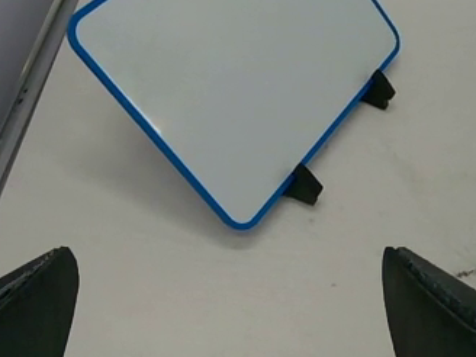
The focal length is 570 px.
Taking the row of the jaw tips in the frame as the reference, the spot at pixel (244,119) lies above it.
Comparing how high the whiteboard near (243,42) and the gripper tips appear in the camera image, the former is higher.
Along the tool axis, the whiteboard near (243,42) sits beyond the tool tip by 323 mm.
